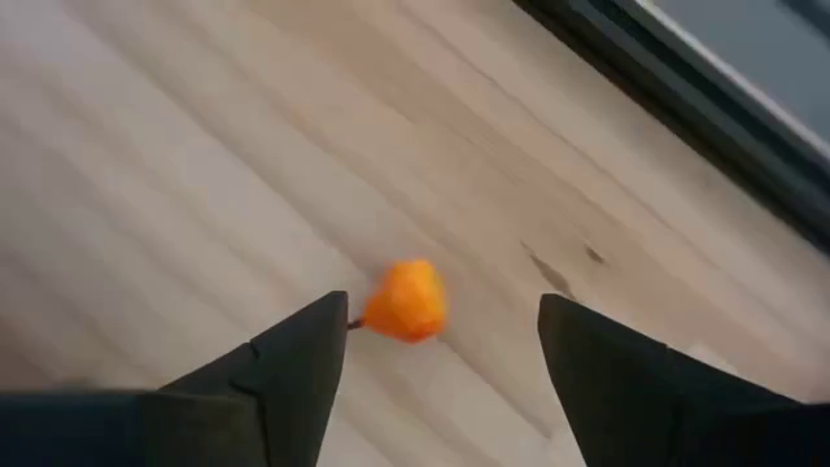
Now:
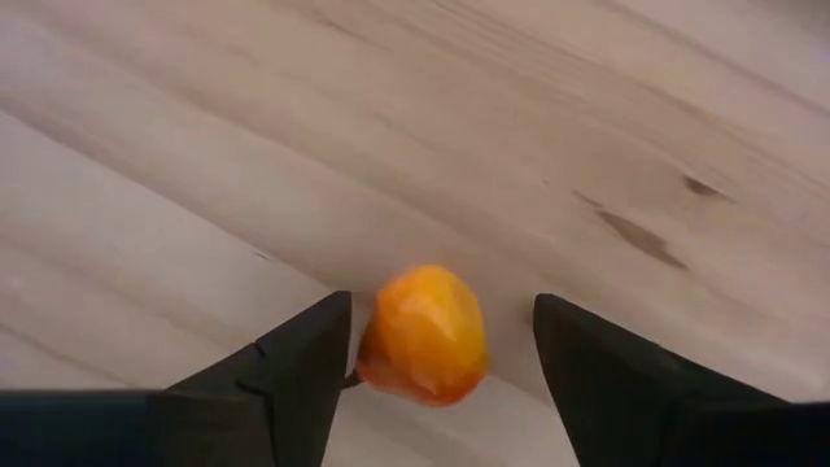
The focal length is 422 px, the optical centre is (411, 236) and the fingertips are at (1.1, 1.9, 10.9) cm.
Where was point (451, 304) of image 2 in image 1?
[429, 284]
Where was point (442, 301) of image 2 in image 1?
[425, 281]
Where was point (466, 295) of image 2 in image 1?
[440, 282]
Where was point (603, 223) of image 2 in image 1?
[533, 264]
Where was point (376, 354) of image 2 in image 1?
[378, 305]
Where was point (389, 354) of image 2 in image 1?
[385, 307]
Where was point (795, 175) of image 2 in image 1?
[651, 261]
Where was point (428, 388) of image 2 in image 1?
[405, 328]
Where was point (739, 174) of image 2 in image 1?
[618, 252]
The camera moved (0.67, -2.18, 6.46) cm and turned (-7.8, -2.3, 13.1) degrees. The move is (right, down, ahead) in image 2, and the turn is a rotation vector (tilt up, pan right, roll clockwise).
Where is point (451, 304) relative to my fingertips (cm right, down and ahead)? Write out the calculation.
Same point in image 1: (429, 284)
Lens distortion: small
Without the rotation = (429, 284) rotated by (7.8, 2.3, -13.1) degrees = (450, 220)
Parallax in y = 220 − 304 = -84 px
Pixels from centre = 220 − 236 = -16 px
Depth = (focal length × move down − pixels from centre × move ahead) ÷ parallax = (422 × (-2.18) − (-16) × 6.46) ÷ (-84) = (-919.96 − (-103.36)) ÷ (-84) = -816.6 ÷ (-84) = 9.7 cm
Right of the camera = (x − centre x) × depth ÷ focal length = (451 − 411) × 9.7 ÷ 422 = 0.9 cm
Down from the camera = (y − centre y) × depth ÷ focal length = (304 − 236) × 9.7 ÷ 422 = 1.6 cm
Offset = (right, down, depth) − fingertips = (0.9, 1.6, 9.7) − (1.1, 1.9, 10.9) = (-0.2, -0.3, -1.2) cm
Between the fingers? yes
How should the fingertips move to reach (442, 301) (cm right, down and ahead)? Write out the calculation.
Same point in image 1: (425, 281)
Lens distortion: small
Without the rotation = (425, 281) rotated by (7.8, 2.3, -13.1) degrees = (445, 218)
Parallax in y = 218 − 301 = -83 px
Pixels from centre = 218 − 236 = -18 px
Depth = (focal length × move down − pixels from centre × move ahead) ÷ parallax = (422 × (-2.18) − (-18) × 6.46) ÷ (-83) = (-919.96 − (-116.28)) ÷ (-83) = -803.68 ÷ (-83) = 9.7 cm
Right of the camera = (x − centre x) × depth ÷ focal length = (442 − 411) × 9.7 ÷ 422 = 0.7 cm
Down from the camera = (y − centre y) × depth ÷ focal length = (301 − 236) × 9.7 ÷ 422 = 1.5 cm
Offset = (right, down, depth) − fingertips = (0.7, 1.5, 9.7) − (1.1, 1.9, 10.9) = (-0.4, -0.4, -1.2) cm
Between the fingers? yes
